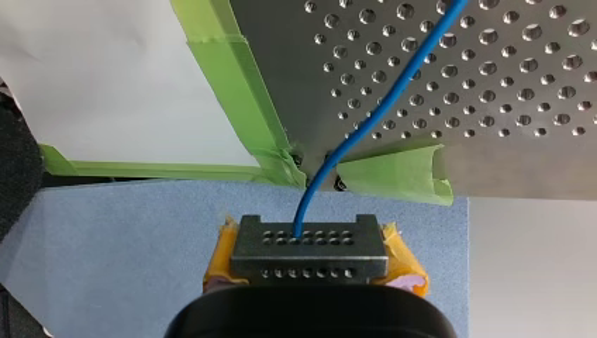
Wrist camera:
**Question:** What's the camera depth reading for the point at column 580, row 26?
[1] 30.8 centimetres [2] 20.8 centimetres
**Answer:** [2]

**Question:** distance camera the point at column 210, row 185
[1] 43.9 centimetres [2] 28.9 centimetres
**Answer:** [1]

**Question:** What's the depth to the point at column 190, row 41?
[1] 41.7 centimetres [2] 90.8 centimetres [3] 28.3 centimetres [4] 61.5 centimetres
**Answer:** [3]

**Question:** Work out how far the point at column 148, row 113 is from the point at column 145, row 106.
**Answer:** 0.8 centimetres.

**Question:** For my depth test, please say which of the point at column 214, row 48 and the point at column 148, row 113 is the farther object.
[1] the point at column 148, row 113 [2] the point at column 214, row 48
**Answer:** [1]

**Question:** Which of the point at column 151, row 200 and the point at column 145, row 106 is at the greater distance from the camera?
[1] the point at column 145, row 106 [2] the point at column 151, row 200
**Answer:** [2]

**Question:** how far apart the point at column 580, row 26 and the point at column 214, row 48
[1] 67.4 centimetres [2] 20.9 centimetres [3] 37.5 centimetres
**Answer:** [2]

